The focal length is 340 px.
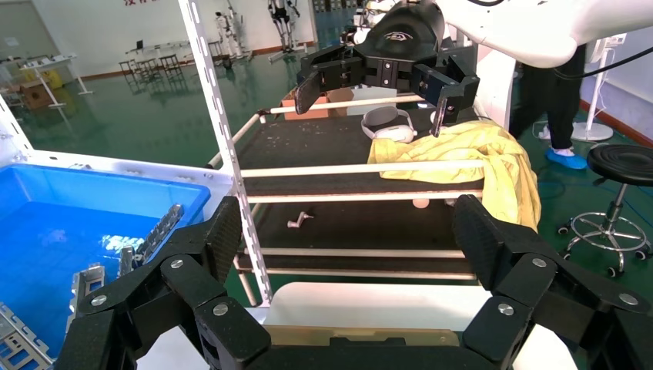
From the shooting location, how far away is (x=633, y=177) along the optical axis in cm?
135.5

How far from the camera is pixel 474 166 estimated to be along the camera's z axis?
1063 millimetres

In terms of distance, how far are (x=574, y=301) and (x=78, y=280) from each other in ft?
1.696

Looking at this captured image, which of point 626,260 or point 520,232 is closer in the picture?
point 520,232

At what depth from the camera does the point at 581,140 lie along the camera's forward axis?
2789 mm

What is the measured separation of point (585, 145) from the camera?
2734mm

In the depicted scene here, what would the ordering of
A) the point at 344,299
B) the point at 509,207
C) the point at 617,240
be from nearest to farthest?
the point at 344,299 < the point at 509,207 < the point at 617,240

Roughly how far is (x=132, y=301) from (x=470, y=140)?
119.2 centimetres

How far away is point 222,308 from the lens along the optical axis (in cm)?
8.5

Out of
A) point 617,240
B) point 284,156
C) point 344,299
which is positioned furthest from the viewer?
point 617,240

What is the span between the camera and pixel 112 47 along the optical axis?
5.574 meters

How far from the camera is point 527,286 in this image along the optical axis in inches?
3.61

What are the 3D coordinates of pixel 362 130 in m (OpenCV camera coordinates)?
(0.162, -0.270, 1.552)

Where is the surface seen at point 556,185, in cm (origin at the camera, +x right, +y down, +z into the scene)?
(160.6, -2.6, 233.1)

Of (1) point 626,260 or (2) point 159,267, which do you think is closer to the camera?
(2) point 159,267

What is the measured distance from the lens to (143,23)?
5.414 meters

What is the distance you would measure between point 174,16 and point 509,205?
19.771 feet

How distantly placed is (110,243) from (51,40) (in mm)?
6896

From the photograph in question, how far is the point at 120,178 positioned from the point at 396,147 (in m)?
0.949

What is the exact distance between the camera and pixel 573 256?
1.761 m

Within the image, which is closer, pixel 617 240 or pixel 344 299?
pixel 344 299

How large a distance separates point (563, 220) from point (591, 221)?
0.146 meters

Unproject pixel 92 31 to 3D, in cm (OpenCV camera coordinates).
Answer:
(-384.4, -257.5, 544.0)
